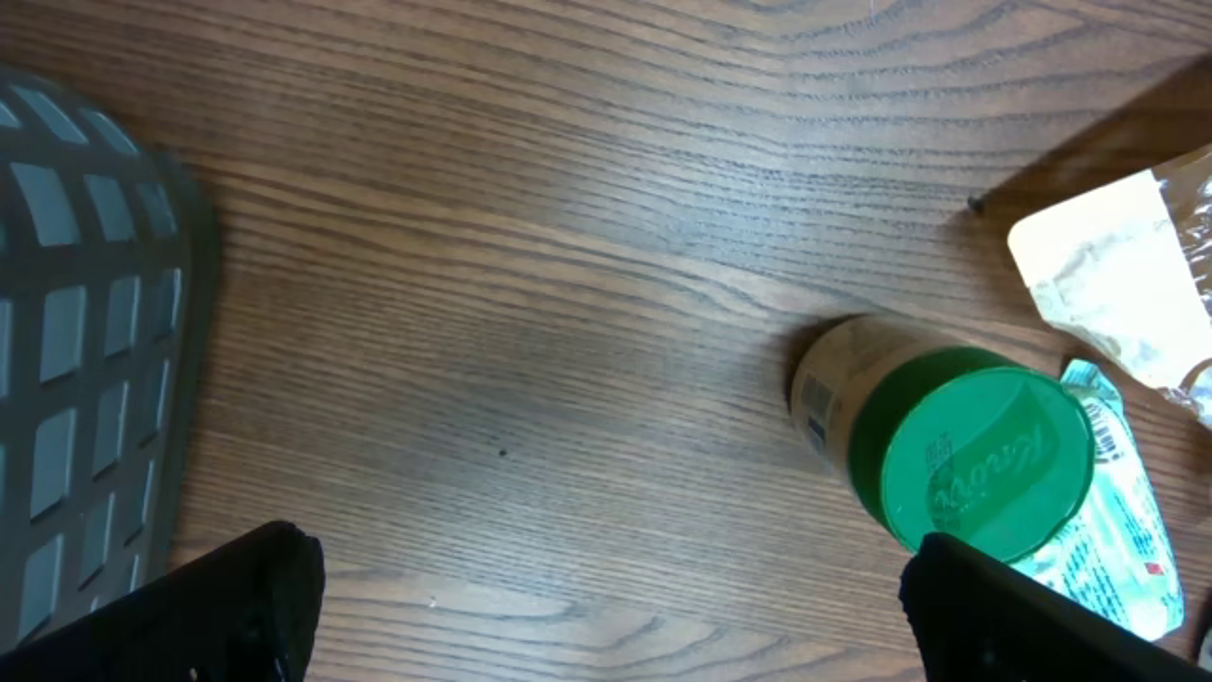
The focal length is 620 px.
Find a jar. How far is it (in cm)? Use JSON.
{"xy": [953, 434], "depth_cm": 17.9}
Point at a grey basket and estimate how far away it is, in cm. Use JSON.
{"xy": [106, 226], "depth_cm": 15.8}
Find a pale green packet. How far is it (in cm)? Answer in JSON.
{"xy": [1105, 561], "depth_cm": 25.1}
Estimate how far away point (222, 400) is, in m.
0.251
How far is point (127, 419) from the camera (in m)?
0.185
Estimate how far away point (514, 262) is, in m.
0.244
